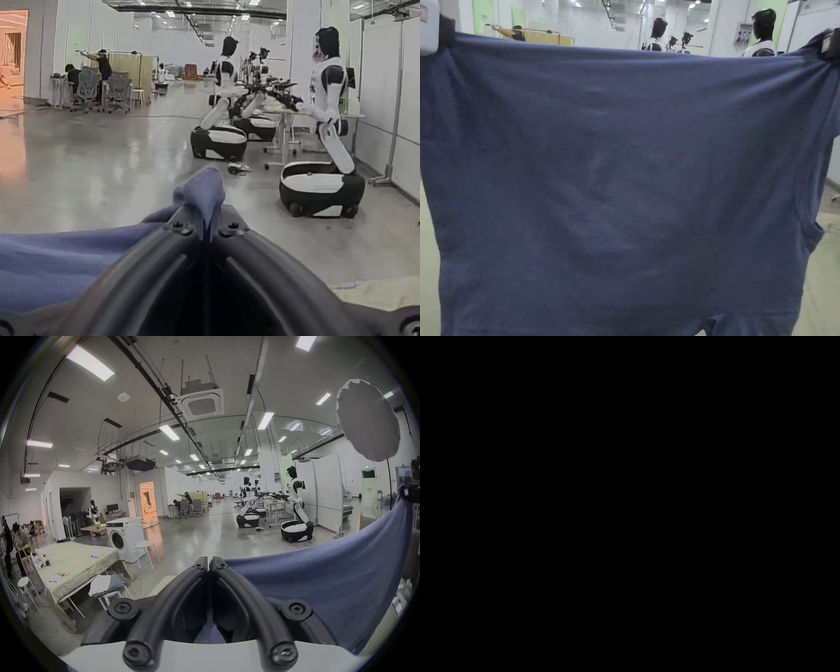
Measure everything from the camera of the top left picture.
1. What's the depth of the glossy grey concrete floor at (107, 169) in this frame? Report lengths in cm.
347.5cm
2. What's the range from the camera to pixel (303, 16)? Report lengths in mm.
5335mm
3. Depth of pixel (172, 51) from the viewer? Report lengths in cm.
764.7cm
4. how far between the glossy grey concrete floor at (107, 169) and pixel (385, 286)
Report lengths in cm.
311.7cm
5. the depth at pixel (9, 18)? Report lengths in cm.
636.4cm
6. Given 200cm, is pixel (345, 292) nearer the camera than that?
yes
